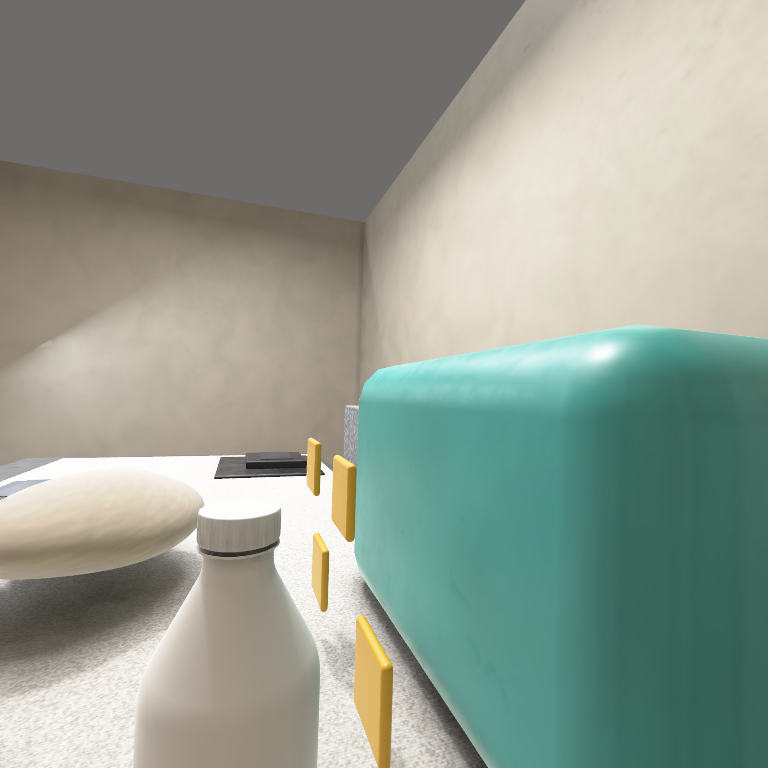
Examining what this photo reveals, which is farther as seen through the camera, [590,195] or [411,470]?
[590,195]

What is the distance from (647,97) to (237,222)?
334.4 centimetres

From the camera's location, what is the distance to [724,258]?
101.5cm

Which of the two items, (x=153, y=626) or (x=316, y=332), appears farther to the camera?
(x=316, y=332)

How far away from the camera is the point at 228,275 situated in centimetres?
372.6

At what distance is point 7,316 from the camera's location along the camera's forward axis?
3.20m

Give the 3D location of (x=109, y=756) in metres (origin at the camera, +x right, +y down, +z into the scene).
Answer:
(-0.255, 0.346, 0.387)

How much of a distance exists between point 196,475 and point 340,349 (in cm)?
248.8

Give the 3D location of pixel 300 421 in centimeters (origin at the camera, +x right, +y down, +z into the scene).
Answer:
(-78.4, 35.2, 390.9)

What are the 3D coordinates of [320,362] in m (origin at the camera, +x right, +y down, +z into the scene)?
(-0.607, -0.205, 3.980)

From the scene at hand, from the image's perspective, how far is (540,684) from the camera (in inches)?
11.29

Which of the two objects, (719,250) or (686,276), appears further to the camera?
(686,276)

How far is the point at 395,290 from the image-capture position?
10.572ft

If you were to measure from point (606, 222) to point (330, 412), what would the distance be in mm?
3032

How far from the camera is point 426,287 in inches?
105.29

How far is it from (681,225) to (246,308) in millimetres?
3358

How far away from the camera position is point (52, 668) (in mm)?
506

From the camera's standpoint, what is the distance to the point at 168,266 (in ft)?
11.71

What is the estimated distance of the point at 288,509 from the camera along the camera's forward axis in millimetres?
1229

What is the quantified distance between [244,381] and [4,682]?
11.138 ft

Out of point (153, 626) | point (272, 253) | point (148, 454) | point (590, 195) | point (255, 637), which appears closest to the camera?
point (255, 637)

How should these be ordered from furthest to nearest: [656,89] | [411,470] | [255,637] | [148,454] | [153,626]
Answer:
[148,454] → [656,89] → [153,626] → [411,470] → [255,637]

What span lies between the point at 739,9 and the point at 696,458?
1396 mm
